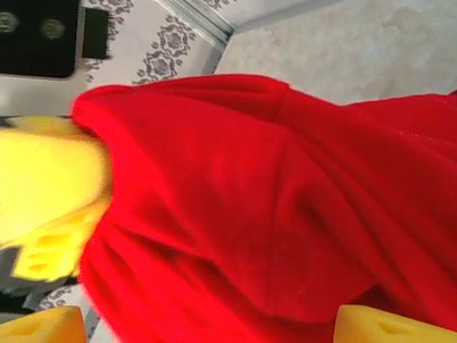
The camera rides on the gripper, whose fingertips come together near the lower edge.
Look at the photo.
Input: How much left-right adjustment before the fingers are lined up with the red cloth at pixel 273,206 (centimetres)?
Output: 1.6cm right
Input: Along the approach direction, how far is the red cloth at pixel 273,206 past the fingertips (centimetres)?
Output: About 2.8cm
